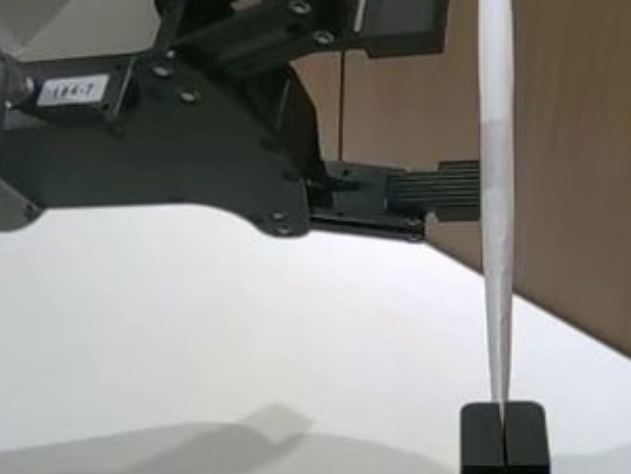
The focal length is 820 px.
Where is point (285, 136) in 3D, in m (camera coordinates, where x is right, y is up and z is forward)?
(-0.008, 0.028, 0.238)

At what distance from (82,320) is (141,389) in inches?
3.51

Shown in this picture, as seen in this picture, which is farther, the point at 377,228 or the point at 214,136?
the point at 377,228

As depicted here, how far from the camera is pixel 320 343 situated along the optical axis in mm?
524

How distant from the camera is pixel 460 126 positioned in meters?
0.598

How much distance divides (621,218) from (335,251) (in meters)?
0.231

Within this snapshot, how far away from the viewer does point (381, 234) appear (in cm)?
27.1

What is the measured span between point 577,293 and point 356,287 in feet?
0.513

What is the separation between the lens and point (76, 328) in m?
0.541

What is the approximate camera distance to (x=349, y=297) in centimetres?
57.7

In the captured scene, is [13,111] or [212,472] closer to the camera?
[13,111]

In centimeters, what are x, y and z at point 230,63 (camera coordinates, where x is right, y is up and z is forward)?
(-2.1, 4.5, 21.7)

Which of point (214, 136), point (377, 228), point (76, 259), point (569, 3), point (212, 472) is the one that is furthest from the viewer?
point (76, 259)

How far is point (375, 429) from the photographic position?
44.4 centimetres

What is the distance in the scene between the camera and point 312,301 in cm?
56.8

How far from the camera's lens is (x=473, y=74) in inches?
22.59

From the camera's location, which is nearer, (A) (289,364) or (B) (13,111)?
(B) (13,111)

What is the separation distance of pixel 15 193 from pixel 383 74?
0.428 m

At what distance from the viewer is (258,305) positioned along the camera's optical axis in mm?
563

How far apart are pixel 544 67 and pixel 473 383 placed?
0.677 feet

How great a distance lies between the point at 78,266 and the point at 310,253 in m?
0.164

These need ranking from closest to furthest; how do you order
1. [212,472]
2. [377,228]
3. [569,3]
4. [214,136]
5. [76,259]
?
1. [214,136]
2. [377,228]
3. [212,472]
4. [569,3]
5. [76,259]

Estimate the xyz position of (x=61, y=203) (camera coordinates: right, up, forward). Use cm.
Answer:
(-8.1, 1.1, 28.4)
